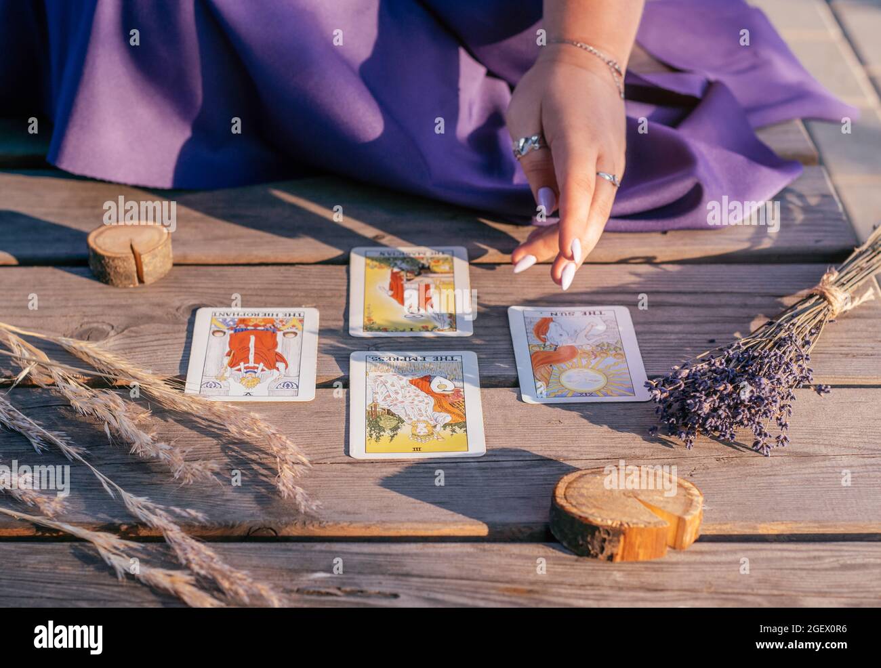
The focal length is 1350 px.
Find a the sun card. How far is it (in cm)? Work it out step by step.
Location: (576, 353)
Edge pixels: (511, 336), (645, 371)
Size in pixels = √((645 - 511)² + (371 - 336)²) = 138 px
Real size ≈ 8.0 cm
Distance from the camera = focal length · real size / size in pixels = 1350 · 8.0 / 138 = 78.3 cm
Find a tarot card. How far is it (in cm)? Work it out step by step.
Location: (414, 406)
Edge pixels: (349, 406), (479, 406)
Size in pixels = 479 - 349 = 130 px
Real size ≈ 7.2 cm
Distance from the camera = focal length · real size / size in pixels = 1350 · 7.2 / 130 = 74.8 cm
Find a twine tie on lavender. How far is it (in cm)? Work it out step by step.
Location: (837, 295)
Edge pixels: (814, 286), (872, 299)
Size in pixels = √((872 - 814)² + (299 - 286)²) = 59 px
Real size ≈ 3.5 cm
Distance from the camera = focal length · real size / size in pixels = 1350 · 3.5 / 59 = 80.1 cm
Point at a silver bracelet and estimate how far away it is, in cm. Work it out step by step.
Location: (602, 57)
Edge pixels: (554, 40), (623, 80)
Size in pixels = √((623 - 554)² + (80 - 40)²) = 80 px
Real size ≈ 5.0 cm
Distance from the camera = focal length · real size / size in pixels = 1350 · 5.0 / 80 = 84.4 cm
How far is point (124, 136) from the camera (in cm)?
87.8
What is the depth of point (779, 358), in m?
0.73
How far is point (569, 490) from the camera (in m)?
0.68
